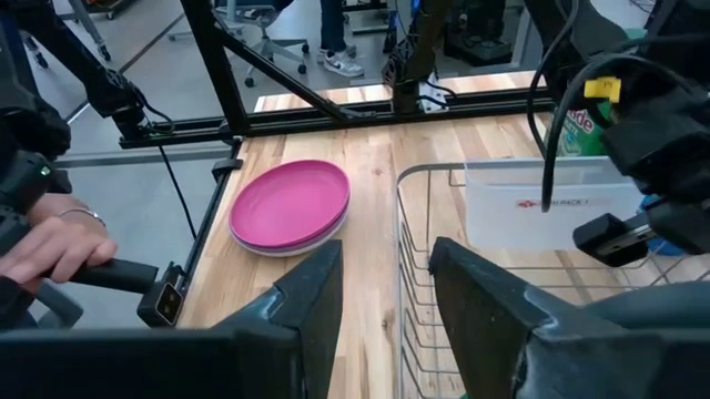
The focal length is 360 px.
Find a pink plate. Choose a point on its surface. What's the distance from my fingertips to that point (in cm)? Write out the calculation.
Where the fingertips would meet: at (388, 258), depth ≈ 10.9 cm
Pink plate: at (292, 203), depth ≈ 60.4 cm
Ahead = object depth - fingertip depth = 60.4 - 10.9 = 49.5 cm
Right of the fingertips ≈ -11.2 cm
Down from the fingertips ≈ -0.8 cm
Distance = sqrt(ahead^2 + right^2 + down^2) = sqrt(49.5^2 + (-11.2)^2 + (-0.8)^2) = 50.8 cm
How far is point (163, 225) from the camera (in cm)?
161.2
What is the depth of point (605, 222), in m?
0.296
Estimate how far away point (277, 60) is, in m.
2.789
